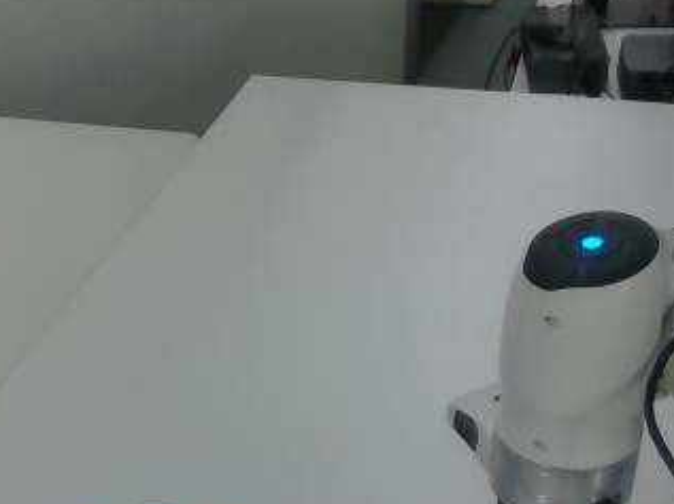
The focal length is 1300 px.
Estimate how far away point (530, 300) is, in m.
0.72
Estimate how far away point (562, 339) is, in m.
0.71
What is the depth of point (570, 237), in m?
0.72
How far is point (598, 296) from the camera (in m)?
0.69
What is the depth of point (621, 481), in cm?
78.0
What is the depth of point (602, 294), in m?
0.69
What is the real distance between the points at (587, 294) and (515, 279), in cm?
4.9
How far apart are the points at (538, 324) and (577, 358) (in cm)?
2.8
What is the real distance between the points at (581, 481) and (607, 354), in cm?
9.3
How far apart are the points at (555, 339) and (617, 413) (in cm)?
6.5
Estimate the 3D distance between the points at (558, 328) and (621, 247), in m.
0.06
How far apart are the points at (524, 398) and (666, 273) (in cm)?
10.4
